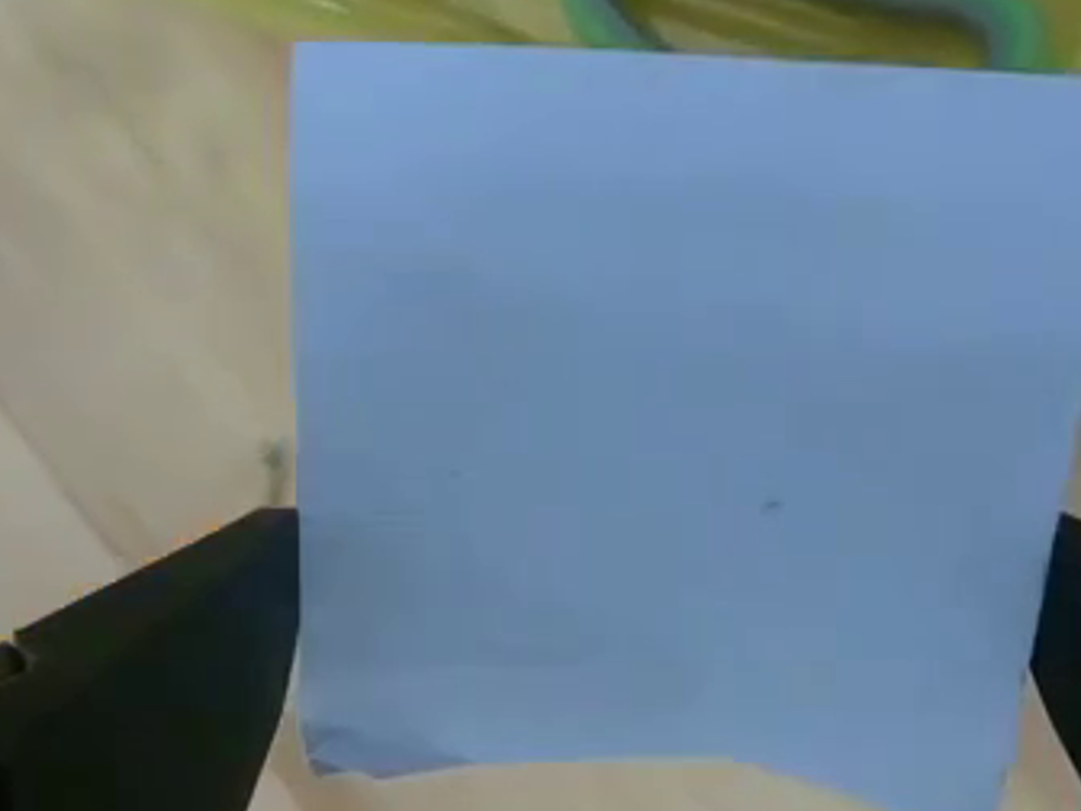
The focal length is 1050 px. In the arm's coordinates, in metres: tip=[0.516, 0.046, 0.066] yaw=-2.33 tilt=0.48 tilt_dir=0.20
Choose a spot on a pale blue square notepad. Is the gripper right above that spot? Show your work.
Pale blue square notepad: pixel (696, 413)
Going straight down, the gripper lands at: (668, 549)
Gap right in the image ≈ 0.005 m
Gap up in the image ≈ 0.016 m
Image right, in the arm's axes = (cos(yaw), sin(yaw)) = (cos(-2.33), sin(-2.33)) = (-0.688, -0.725)
Image up, in the arm's axes = (-sin(yaw), cos(yaw)) = (0.725, -0.688)
Move = gap right · image right + gap up · image up = 0.005 · (-0.688, -0.725) + 0.016 · (0.725, -0.688) = (0.008, -0.015) m
Goal = tip + move = (0.516, 0.046) + (0.008, -0.015) = (0.524, 0.031) m
Distance to move = √(0.008² + (-0.015)²) = 0.017 m
Lined up (within 0.02 m)? 0.017 < 0.02, so yes
